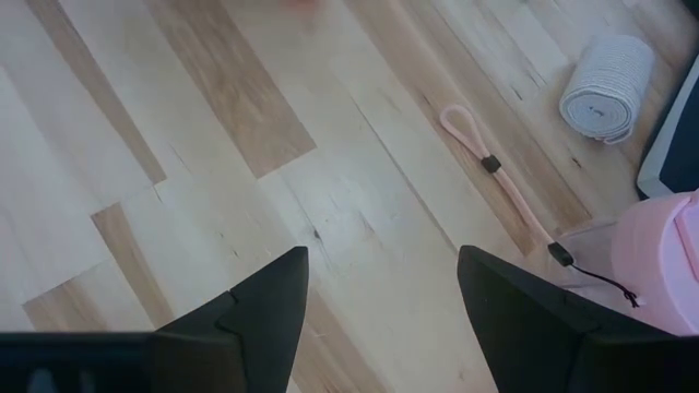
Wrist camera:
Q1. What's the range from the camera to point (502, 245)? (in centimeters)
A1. 26.0

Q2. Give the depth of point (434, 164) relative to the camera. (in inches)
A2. 10.4

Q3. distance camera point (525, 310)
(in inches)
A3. 2.8

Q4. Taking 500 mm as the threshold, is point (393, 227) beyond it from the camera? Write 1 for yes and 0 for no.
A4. 0

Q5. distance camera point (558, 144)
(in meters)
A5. 0.302

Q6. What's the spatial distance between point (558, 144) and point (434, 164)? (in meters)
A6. 0.125

